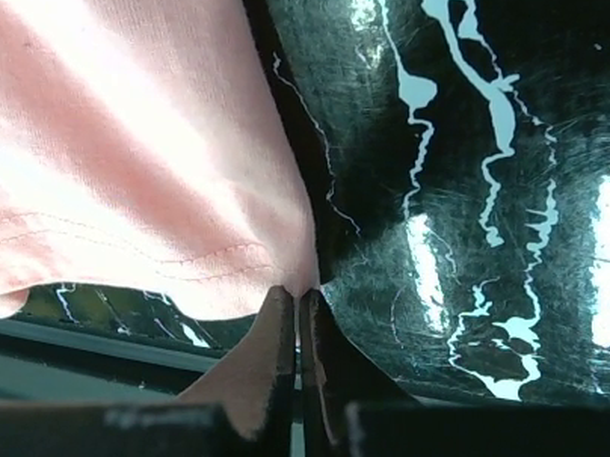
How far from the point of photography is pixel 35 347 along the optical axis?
29.6cm

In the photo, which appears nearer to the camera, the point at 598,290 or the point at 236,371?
the point at 236,371

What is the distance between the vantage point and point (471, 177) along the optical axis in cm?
11.5

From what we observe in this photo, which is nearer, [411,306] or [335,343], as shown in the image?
[335,343]

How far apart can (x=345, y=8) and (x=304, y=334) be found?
0.06 meters

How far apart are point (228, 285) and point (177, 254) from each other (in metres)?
0.02

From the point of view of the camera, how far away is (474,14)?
9.2 centimetres

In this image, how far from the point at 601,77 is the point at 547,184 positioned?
0.079 ft

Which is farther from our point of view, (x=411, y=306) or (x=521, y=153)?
(x=411, y=306)

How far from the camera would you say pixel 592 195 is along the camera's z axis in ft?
0.35

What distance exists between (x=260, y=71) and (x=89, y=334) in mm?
174

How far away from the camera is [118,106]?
0.426 ft

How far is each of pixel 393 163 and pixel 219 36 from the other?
0.137 ft

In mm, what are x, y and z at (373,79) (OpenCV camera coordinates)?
(12, -27, 107)

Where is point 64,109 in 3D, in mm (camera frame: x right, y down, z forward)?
(-55, -27, 135)

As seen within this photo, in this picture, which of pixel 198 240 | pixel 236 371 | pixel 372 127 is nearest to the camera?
pixel 236 371

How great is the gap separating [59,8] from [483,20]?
0.258 ft

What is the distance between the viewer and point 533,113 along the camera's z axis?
0.10 metres

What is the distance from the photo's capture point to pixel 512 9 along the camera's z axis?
0.293 ft

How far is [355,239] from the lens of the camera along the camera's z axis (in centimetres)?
14.1

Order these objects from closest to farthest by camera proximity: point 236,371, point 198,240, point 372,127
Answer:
point 236,371 → point 372,127 → point 198,240

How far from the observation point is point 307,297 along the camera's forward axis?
13.5 centimetres

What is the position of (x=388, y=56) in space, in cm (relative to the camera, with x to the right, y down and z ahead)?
(1.5, -3.0, 10.3)
